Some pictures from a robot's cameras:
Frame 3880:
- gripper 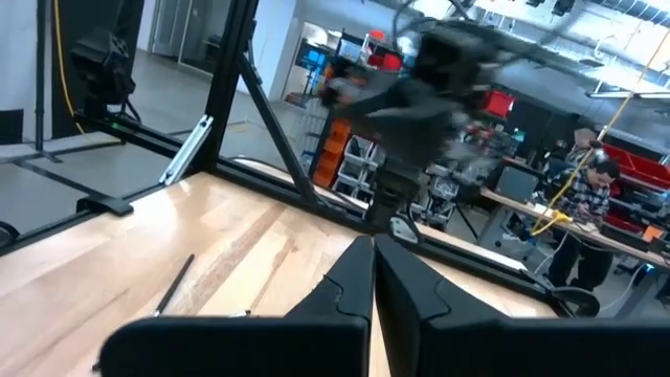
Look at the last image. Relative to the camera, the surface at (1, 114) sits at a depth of 198 cm.
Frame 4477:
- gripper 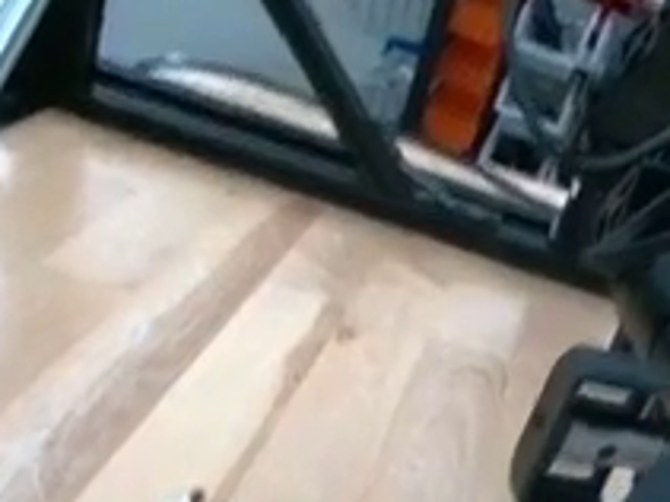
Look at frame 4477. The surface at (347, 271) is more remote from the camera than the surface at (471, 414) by 11 cm.
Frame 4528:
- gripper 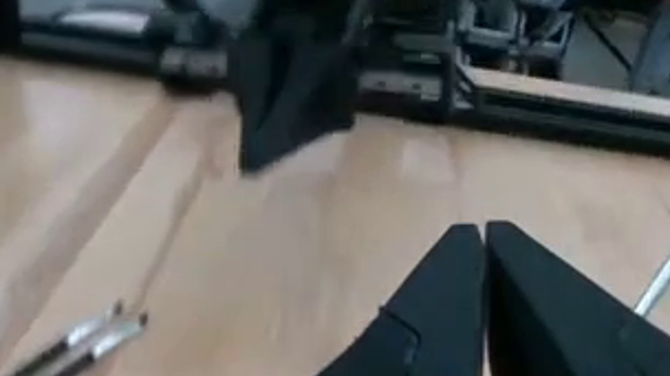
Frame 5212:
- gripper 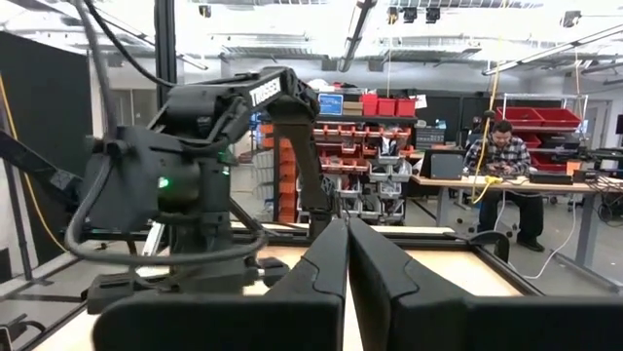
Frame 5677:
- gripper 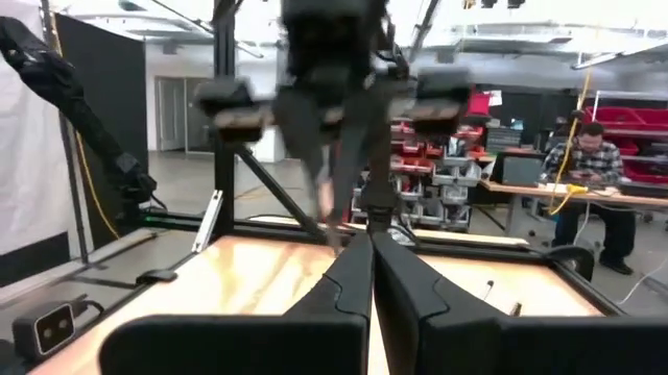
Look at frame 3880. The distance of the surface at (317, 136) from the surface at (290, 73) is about 243 cm.
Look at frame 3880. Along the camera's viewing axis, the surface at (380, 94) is 28 cm out.
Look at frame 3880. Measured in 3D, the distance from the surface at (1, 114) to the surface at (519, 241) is 418 cm.
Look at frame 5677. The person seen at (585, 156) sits 255 cm from the camera.
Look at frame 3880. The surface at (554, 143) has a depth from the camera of 389 cm.
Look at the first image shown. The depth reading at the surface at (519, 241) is 340 cm.
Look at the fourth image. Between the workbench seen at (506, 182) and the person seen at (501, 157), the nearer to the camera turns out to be the workbench.
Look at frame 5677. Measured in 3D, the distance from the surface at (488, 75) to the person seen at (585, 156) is 223 cm.
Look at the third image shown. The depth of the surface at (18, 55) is 66 cm.
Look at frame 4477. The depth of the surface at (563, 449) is 30 cm.
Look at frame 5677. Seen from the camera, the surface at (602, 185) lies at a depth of 228 cm.
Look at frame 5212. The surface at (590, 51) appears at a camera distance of 439 cm.
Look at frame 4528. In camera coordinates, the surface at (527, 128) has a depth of 66 cm.
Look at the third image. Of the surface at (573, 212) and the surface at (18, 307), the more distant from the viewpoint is the surface at (573, 212).
